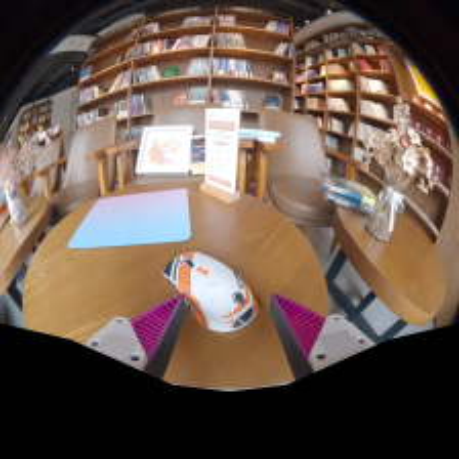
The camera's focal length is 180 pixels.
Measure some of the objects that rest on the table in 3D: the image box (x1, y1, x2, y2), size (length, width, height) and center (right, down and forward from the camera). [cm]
1. white orange computer mouse: [164, 252, 258, 332], [9.9, 5.3, 4.9], [-2.1, 7.0, 18.2] cm

